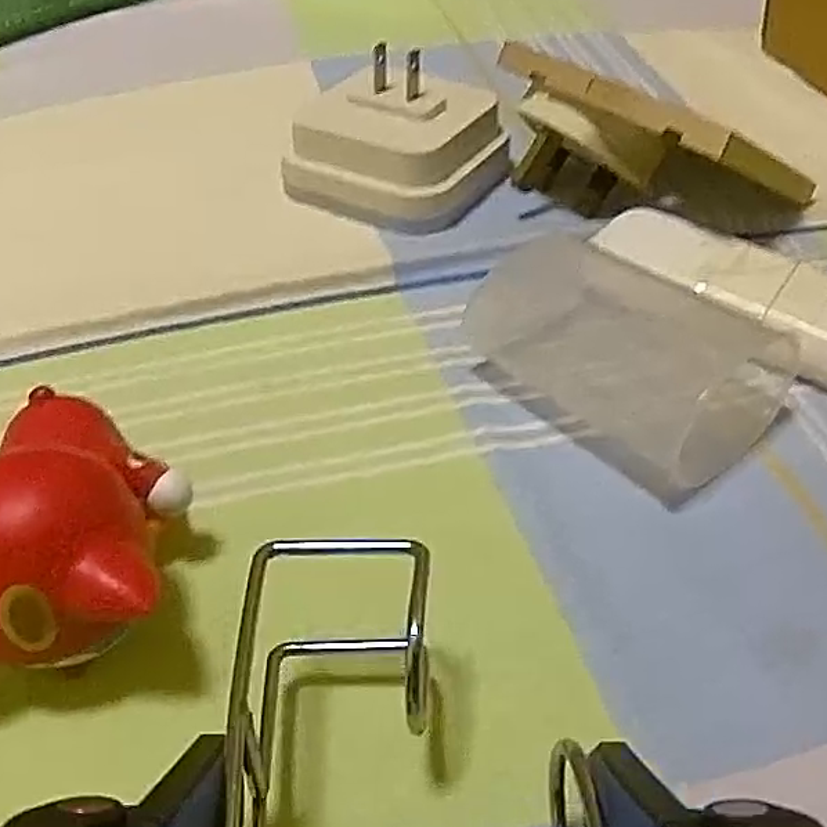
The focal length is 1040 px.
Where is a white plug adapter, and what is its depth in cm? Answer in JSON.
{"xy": [401, 158], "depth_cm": 30.6}
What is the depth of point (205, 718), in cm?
20.1
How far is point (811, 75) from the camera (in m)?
0.408
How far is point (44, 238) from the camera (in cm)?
32.2
